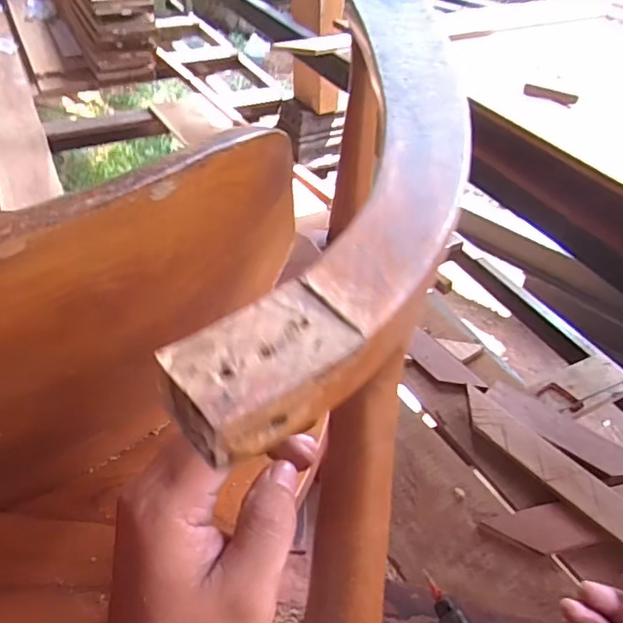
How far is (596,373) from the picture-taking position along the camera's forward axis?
102.0 cm

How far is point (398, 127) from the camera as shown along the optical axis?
26.6cm

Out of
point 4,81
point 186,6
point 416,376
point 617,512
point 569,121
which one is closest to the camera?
point 569,121

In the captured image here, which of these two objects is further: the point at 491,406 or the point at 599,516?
the point at 491,406

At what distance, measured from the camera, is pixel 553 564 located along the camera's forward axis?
0.747 m

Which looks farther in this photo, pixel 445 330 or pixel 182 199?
pixel 445 330

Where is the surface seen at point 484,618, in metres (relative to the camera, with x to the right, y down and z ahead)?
(0.207, 0.368, 0.676)

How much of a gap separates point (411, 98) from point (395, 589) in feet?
2.029

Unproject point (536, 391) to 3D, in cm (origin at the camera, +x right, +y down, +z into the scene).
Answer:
(39.8, 14.1, 100.0)

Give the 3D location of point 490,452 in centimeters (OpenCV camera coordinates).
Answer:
(27.3, 21.5, 86.1)

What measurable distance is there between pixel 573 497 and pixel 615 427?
1.065m

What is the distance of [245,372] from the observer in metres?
0.160

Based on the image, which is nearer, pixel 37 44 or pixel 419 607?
pixel 419 607

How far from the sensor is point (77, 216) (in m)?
0.233

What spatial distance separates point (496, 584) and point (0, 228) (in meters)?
0.717

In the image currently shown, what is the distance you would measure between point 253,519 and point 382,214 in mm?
129

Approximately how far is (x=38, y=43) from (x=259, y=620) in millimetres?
2270

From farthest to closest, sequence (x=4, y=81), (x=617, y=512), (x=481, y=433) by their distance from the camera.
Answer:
(x=4, y=81)
(x=481, y=433)
(x=617, y=512)

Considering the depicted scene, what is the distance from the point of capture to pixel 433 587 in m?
0.677

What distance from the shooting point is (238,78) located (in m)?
2.170

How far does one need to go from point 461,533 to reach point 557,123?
0.541 metres

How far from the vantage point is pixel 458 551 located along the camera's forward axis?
758 millimetres

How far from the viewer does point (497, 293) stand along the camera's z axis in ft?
4.352
